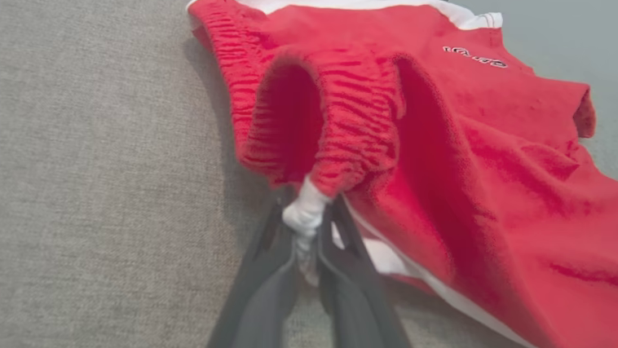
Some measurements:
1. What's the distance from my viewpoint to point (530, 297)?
14.6 cm
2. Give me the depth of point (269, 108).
11.5 cm
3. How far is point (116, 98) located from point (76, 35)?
4.6 cm
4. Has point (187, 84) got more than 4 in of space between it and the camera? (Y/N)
Y
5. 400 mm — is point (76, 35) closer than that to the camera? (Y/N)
Y
